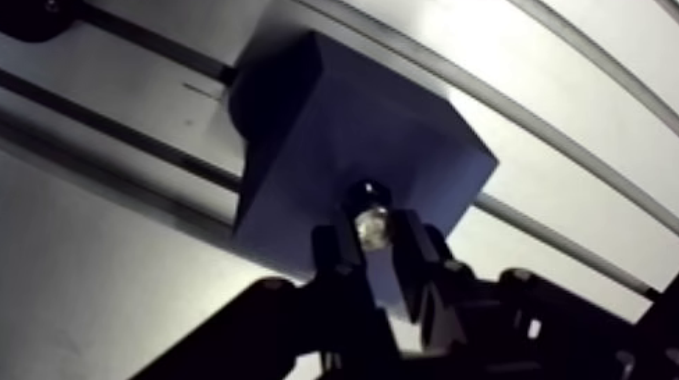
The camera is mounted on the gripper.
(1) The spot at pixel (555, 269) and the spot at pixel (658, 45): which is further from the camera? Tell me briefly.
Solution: The spot at pixel (555, 269) lies farther out.
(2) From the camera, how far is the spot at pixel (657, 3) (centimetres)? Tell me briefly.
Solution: I'd estimate 23.5cm.
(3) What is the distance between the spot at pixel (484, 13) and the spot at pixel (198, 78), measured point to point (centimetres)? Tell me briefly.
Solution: It's about 13.8cm.
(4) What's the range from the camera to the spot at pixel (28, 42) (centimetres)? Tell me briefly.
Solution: Looks like 20.9cm.
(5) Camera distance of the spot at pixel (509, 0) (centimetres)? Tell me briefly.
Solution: The spot at pixel (509, 0) sits about 23.5cm away.
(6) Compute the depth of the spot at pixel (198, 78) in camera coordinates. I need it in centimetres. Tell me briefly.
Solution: Somewhere near 23.8cm.
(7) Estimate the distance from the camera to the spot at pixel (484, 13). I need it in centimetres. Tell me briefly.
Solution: It's roughly 23.4cm from the lens.
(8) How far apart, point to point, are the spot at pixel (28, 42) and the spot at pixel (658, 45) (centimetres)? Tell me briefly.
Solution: They're about 32.1cm apart.
